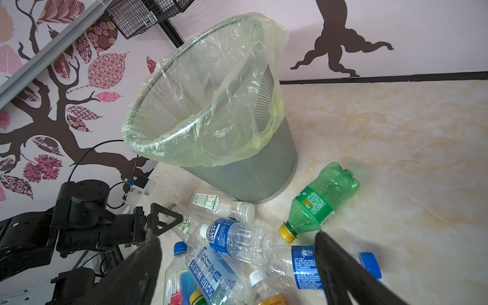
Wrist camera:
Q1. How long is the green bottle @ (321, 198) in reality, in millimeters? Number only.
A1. 159

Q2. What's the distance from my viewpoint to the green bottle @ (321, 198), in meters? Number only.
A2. 0.289

